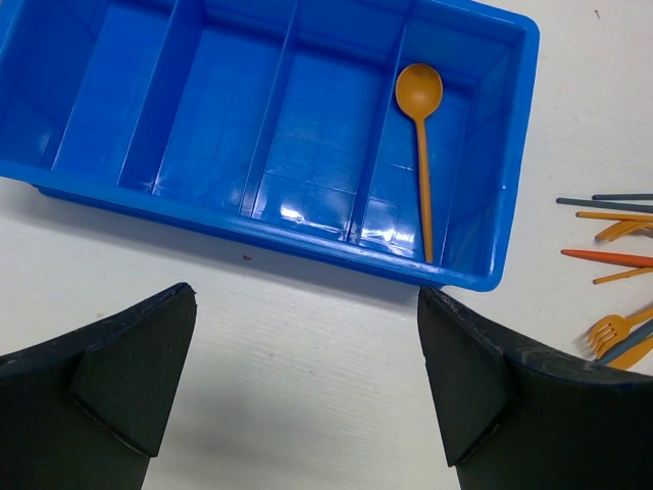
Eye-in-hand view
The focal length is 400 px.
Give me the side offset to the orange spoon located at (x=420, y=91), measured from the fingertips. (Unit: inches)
right by 3.5 inches

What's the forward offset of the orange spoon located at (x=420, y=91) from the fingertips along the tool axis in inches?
9.2 inches

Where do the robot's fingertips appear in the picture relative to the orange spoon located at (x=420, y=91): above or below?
below

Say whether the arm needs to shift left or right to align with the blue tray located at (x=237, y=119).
left

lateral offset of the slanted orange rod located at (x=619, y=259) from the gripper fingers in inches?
right by 10.6 inches

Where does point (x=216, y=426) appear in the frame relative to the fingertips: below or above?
below

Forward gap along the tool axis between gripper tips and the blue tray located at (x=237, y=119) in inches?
8.3 inches

